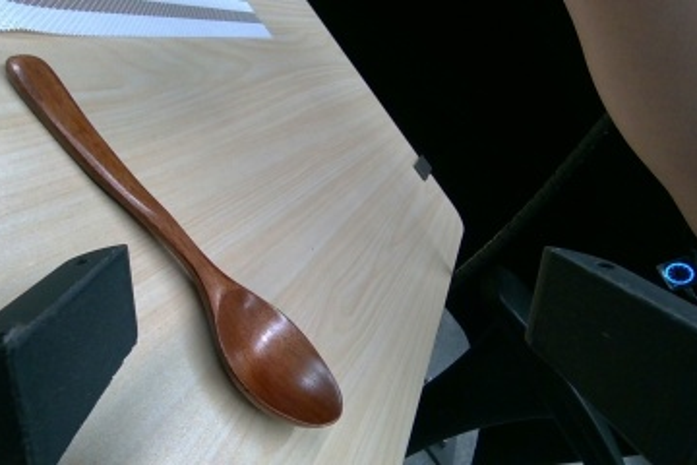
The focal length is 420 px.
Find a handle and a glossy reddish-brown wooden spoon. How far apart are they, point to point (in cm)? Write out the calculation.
Handle: at (39, 86), depth ~ 15.7 cm
Glossy reddish-brown wooden spoon: at (277, 372), depth ~ 16.6 cm
Difference in the image plane ~ 14.2 cm
Depth difference = 16.6 - 15.7 = 0.9 cm
Straight-line distance = sqrt(difference in the image plane**2 + depth difference**2) = sqrt(14.2**2 + 0.9**2) = 14.2 cm
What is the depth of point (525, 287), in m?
0.435
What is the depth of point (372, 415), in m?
0.209
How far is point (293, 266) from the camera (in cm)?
22.2
